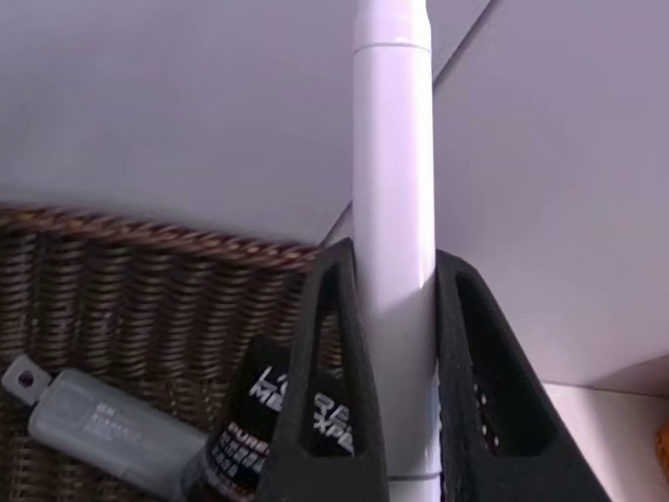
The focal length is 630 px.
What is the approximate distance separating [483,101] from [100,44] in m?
0.158

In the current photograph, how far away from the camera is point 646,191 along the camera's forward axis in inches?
13.23

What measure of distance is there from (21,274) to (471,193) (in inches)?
8.63

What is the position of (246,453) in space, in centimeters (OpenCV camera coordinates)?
(-3.5, 8.0, 24.4)

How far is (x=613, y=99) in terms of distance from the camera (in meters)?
0.284

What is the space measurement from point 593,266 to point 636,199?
5.8cm

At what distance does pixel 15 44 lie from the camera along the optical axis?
0.232 meters

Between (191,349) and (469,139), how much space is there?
185mm

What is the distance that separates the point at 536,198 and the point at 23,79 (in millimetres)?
244

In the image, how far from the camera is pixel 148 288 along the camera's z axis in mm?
309

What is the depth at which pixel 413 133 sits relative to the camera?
0.403 feet

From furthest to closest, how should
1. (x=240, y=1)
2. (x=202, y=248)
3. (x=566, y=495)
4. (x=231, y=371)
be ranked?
1. (x=231, y=371)
2. (x=202, y=248)
3. (x=240, y=1)
4. (x=566, y=495)

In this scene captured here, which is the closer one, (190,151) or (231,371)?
(190,151)

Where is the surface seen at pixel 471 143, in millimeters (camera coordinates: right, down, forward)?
(64, -50, 295)

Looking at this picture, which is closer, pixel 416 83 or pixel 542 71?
pixel 416 83

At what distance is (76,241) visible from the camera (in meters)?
0.281

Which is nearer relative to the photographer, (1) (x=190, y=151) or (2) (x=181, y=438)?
(1) (x=190, y=151)

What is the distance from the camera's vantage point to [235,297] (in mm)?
326

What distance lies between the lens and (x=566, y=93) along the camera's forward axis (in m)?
0.279

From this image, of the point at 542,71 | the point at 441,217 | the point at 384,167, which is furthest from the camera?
the point at 441,217

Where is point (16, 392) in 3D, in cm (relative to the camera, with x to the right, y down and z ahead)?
(-15.5, 7.0, 30.4)

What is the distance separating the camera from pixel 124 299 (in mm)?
311

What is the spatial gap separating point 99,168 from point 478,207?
0.614 feet
